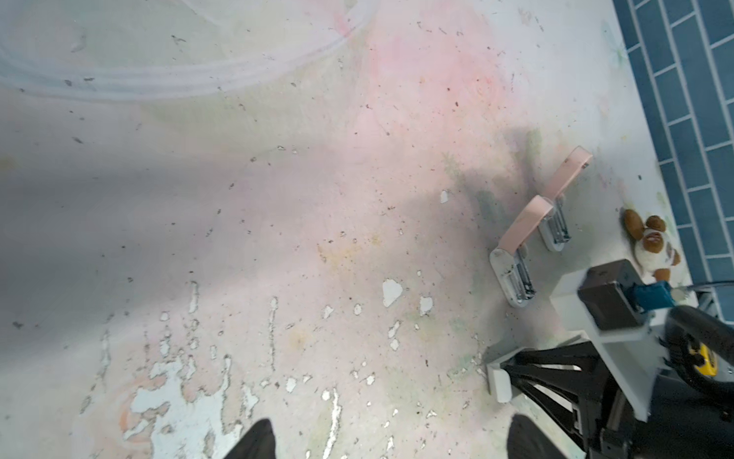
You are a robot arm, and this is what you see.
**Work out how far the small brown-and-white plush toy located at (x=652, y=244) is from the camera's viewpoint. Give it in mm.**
Its depth is about 438mm.

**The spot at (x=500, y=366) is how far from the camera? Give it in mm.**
I'd say 286mm.

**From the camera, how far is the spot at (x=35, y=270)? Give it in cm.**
The depth is 16.9cm.

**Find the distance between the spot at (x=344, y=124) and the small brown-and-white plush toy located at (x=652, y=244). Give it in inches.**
roughly 18.2in

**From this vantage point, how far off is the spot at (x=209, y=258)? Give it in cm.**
Roughly 20.4cm.

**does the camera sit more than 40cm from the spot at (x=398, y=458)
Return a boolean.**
false

